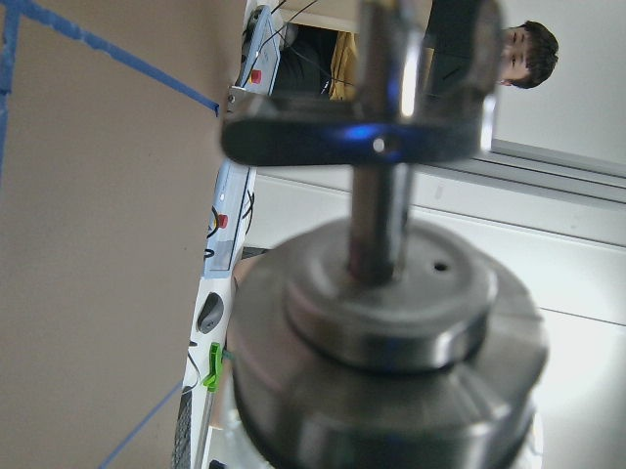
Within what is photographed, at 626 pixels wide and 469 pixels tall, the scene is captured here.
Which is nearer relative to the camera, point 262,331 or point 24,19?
point 262,331

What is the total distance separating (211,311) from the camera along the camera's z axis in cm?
107.2

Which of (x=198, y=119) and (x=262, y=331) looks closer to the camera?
(x=262, y=331)

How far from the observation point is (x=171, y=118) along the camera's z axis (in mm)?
468

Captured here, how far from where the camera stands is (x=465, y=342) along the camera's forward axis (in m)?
0.12

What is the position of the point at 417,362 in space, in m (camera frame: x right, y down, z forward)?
(0.026, 0.032, 0.112)

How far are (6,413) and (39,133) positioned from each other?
0.19m

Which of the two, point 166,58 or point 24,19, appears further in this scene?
point 166,58

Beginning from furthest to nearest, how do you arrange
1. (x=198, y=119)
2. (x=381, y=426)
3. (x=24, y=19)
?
(x=198, y=119), (x=24, y=19), (x=381, y=426)

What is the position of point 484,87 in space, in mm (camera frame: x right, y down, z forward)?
(46, -40, 123)

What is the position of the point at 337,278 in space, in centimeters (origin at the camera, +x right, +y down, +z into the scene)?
(0.7, 1.3, 12.9)

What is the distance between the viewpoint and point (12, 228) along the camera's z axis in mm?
278

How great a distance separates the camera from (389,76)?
0.11 metres

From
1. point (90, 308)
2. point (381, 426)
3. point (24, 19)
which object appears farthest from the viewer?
point (90, 308)

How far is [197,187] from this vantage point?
58.1cm

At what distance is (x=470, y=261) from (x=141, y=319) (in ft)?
1.44

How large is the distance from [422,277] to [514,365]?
0.03m

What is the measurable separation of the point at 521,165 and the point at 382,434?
557mm

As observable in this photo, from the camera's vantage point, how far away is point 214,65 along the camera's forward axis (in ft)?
1.81

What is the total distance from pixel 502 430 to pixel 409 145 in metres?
0.07

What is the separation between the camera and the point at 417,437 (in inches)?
4.13

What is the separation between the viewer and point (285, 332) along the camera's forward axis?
0.417ft

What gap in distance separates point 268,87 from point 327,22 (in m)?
0.27
